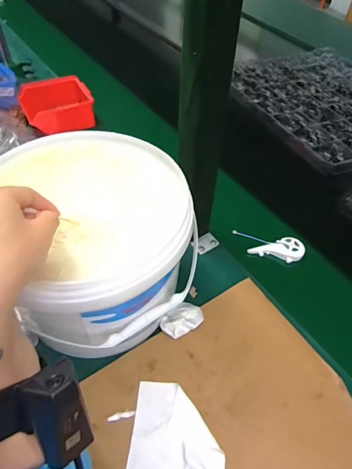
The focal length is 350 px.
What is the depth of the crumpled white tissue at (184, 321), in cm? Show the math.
Endpoints: (164, 333), (200, 308)
Physical span ≈ 5.9 cm
Apparent span = √((200 - 164)² + (333 - 308)²) = 44 px
Depth = focal length × physical span / apparent span = 350 × 5.9 / 44 = 46.9 cm
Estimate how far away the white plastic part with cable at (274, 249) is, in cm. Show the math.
Endpoints: (233, 234), (302, 243)
Physical span ≈ 12.0 cm
Apparent span = √((302 - 233)² + (243 - 234)²) = 70 px
Depth = focal length × physical span / apparent span = 350 × 12.0 / 70 = 60.0 cm
